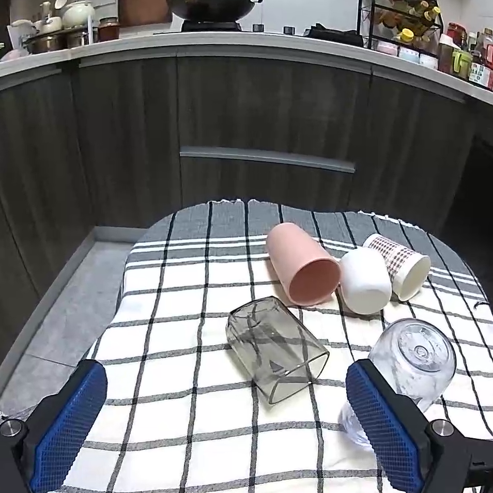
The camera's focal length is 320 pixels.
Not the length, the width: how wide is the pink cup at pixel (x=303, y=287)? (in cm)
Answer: 6.8 centimetres.
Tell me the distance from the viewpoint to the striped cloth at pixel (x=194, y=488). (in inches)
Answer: 8.8 inches.
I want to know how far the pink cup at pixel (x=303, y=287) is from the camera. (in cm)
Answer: 40.0 centimetres.
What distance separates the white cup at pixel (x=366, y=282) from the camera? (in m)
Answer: 0.355 metres.
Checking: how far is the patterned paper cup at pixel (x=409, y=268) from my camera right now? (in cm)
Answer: 36.6 centimetres.
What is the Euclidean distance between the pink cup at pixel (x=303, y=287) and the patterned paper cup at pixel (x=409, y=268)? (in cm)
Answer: 14.7 centimetres.
